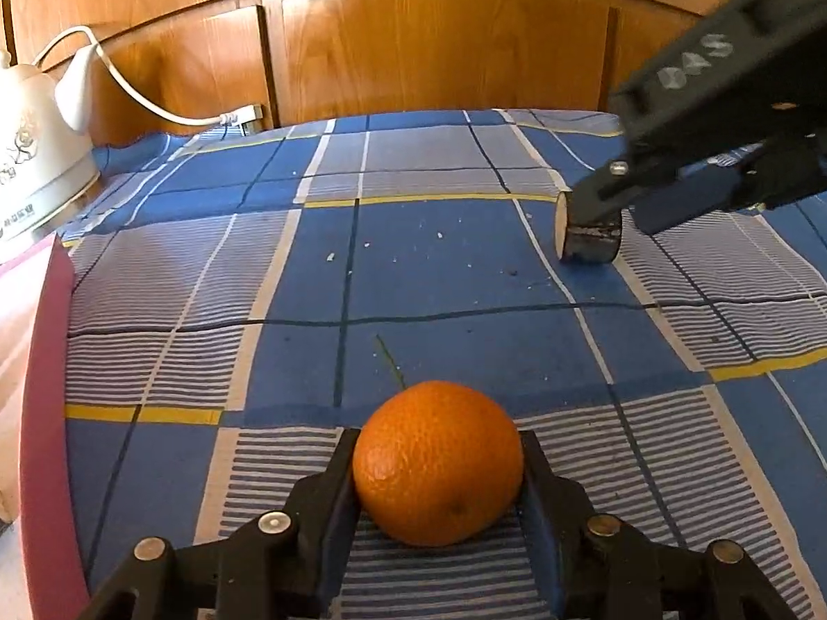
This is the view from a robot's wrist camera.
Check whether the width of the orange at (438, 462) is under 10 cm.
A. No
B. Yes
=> B
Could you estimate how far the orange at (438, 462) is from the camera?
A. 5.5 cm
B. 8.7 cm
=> B
